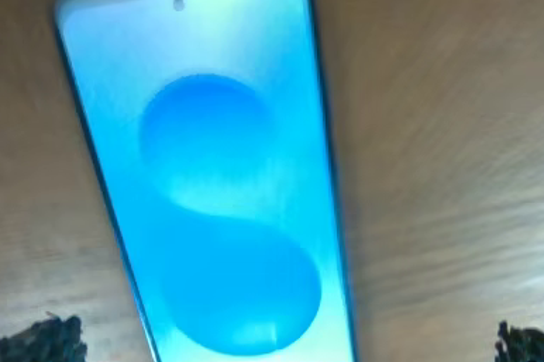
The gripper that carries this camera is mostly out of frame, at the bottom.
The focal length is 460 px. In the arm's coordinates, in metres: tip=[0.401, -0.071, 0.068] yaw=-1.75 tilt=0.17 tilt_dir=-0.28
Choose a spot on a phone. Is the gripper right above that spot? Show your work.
Phone: at (189, 40)
Going straight down, the gripper lands at: (295, 231)
Gap right in the picture: about -0.032 m
Gap up in the picture: about 0.062 m
Picture right, in the arm's axes = (cos(yaw), sin(yaw)) = (cos(-1.75), sin(-1.75)) = (-0.178, -0.984)
Picture up, in the arm's axes = (-sin(yaw), cos(yaw)) = (0.984, -0.178)
Move = gap right * picture right + gap up * picture up = -0.032 * (-0.178, -0.984) + 0.062 * (0.984, -0.178) = (0.067, 0.020) m
New position = tip + move = (0.401, -0.071) + (0.067, 0.020) = (0.468, -0.051) m
Distance to move = sqrt(0.067^2 + 0.020^2) = 0.070 m
Lined up (within 0.02 m)? 0.070 >= 0.02, so no
